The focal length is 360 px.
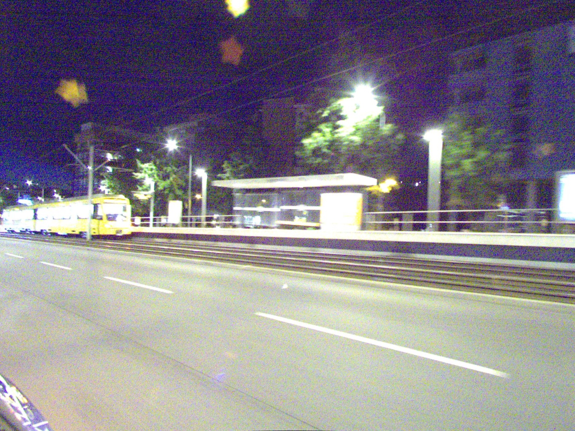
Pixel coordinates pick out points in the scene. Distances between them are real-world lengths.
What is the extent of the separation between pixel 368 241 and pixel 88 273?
1105 cm

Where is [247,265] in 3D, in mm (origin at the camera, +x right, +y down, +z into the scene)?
(-1315, 1630, 11998)

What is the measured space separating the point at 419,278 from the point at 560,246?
5.16 meters

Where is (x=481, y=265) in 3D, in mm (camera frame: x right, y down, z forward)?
(6426, 1601, 11735)

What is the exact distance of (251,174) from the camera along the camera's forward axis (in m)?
42.5

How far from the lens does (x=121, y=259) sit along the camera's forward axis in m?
14.4

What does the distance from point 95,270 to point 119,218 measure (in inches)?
800

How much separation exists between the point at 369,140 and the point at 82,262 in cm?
2198

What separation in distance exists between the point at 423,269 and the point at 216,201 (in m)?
47.6

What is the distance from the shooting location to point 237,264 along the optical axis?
1240 cm

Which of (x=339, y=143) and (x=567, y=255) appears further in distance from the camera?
(x=339, y=143)

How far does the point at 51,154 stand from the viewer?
98.8 ft

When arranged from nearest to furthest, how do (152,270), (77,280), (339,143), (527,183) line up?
(77,280) → (152,270) → (339,143) → (527,183)

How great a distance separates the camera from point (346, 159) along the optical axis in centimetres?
3113

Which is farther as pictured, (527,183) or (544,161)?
(527,183)

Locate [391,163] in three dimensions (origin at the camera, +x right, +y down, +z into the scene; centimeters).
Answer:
(936, -455, 3214)

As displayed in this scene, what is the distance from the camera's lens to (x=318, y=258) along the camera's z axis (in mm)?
14518

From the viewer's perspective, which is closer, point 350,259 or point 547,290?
point 547,290

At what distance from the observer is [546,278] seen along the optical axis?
9.30 metres

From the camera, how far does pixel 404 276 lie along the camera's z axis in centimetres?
979

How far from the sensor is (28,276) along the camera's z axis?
407 inches

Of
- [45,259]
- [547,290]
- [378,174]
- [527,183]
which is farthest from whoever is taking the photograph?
[527,183]

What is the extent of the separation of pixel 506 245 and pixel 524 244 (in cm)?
52
